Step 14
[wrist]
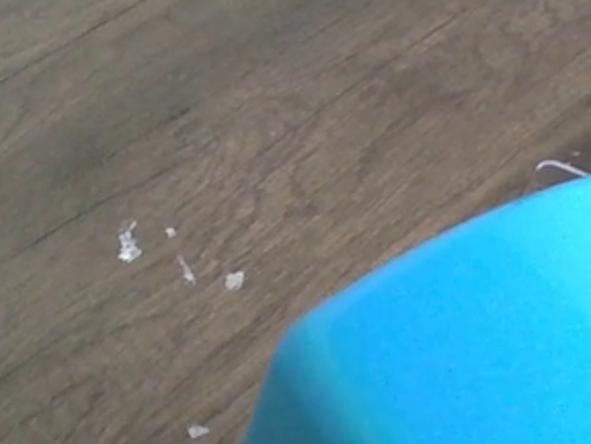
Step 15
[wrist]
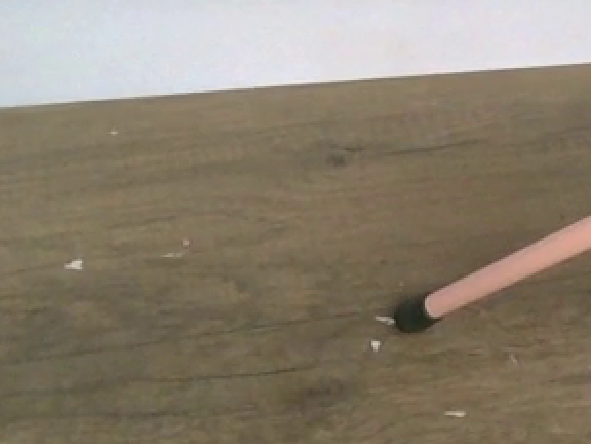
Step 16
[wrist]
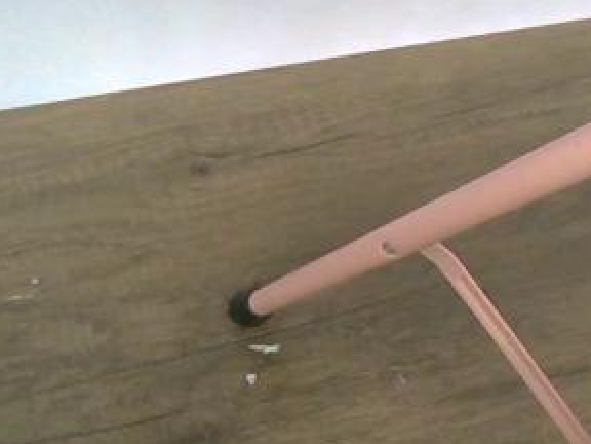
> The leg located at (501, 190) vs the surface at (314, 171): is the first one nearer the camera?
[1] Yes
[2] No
[1] Yes
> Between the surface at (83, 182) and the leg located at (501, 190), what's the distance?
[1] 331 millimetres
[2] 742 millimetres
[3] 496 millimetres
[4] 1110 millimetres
[1] 331 millimetres
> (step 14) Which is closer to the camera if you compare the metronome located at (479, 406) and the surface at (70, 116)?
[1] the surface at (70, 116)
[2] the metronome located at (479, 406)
[2] the metronome located at (479, 406)
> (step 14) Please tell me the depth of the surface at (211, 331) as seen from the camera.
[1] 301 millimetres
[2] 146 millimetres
[1] 301 millimetres
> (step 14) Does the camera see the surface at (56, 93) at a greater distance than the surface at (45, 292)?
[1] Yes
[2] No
[1] Yes
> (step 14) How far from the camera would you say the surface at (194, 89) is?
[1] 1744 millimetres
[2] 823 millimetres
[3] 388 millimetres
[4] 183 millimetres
[3] 388 millimetres
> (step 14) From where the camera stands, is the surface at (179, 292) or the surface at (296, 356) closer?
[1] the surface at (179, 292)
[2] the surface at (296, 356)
[2] the surface at (296, 356)
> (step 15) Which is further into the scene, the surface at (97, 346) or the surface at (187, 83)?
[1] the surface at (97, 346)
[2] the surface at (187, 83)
[2] the surface at (187, 83)
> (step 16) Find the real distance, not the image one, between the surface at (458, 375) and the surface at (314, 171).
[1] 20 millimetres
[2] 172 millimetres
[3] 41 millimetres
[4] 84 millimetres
[2] 172 millimetres
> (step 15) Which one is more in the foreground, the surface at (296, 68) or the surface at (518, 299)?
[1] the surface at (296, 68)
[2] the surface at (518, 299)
[2] the surface at (518, 299)
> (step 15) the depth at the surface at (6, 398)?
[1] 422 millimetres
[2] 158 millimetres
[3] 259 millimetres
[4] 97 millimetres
[1] 422 millimetres
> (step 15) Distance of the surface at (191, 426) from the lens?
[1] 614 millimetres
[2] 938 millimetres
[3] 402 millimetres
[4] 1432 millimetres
[3] 402 millimetres
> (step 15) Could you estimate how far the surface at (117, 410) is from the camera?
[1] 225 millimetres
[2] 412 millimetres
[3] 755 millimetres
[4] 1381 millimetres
[2] 412 millimetres
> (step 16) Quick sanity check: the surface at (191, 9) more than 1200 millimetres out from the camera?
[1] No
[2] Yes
[1] No
